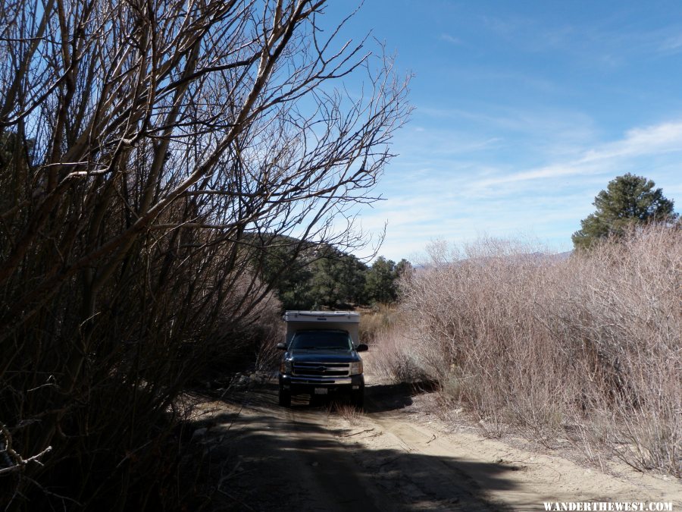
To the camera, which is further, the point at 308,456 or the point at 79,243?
the point at 308,456

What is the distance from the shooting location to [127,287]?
442cm

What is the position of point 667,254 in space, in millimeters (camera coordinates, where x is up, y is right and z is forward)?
(26, 5630, 9930)

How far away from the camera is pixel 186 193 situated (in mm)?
3199

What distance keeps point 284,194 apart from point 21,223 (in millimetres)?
1742

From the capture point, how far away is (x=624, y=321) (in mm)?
9406

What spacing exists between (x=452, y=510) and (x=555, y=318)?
572 centimetres

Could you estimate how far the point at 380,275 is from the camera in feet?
132

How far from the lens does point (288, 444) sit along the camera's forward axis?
9.31 m

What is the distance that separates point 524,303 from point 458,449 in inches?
147

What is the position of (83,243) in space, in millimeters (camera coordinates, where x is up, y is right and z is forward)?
(90, -1804, 4043)

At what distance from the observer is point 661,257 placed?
388 inches

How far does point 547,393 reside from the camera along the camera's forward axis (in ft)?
30.0

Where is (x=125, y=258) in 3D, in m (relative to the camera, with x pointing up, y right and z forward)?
(-0.02, -1.64, 4.38)

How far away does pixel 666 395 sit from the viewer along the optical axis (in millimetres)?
6949

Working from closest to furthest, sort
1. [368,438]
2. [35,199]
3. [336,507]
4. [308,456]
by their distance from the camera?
[35,199]
[336,507]
[308,456]
[368,438]

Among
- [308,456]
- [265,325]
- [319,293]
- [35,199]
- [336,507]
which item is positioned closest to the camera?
[35,199]

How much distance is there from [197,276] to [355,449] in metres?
5.48

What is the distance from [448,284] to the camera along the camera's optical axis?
49.9 ft

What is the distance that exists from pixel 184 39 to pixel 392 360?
16.6m

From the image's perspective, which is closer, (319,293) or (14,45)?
(14,45)

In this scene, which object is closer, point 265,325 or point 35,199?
point 35,199

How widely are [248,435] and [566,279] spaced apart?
7044 mm
